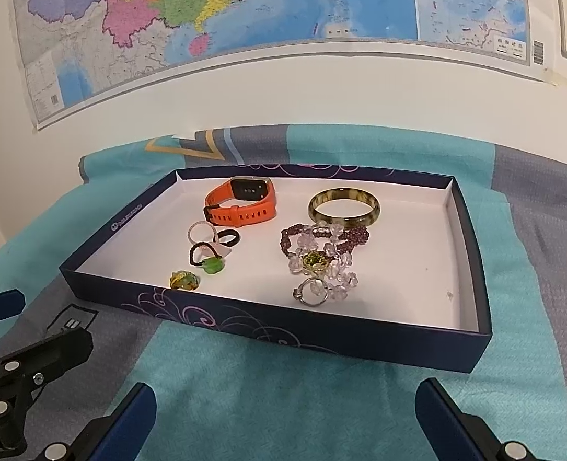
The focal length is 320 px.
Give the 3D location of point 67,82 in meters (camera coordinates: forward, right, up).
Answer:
(0.483, -0.418, 0.320)

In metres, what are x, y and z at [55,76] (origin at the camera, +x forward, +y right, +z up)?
(0.482, -0.457, 0.348)

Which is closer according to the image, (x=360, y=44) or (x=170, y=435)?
(x=170, y=435)

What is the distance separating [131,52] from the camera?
0.41m

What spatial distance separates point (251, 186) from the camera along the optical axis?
31.0 centimetres

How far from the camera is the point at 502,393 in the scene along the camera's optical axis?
0.12m

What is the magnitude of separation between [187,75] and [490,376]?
48.4cm

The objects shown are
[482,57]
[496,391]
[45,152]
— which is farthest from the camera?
[45,152]

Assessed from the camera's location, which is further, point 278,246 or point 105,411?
point 278,246

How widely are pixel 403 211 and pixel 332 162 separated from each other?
142mm

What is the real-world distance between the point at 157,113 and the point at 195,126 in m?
0.08

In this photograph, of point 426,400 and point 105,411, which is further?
point 105,411

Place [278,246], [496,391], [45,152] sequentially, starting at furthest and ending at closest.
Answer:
[45,152] → [278,246] → [496,391]

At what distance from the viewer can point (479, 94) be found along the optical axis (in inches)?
11.74

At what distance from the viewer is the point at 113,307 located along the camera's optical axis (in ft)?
0.69

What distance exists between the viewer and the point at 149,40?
39.7 centimetres

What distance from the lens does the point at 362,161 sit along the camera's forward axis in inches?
14.73

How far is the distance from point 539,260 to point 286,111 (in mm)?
332

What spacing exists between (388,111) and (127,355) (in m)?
0.36

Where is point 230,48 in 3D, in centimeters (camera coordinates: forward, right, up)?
(37.6, -6.9, 24.7)

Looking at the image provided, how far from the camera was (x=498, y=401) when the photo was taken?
0.12 meters

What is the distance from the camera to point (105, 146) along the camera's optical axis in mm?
537

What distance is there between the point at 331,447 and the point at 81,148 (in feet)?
2.26
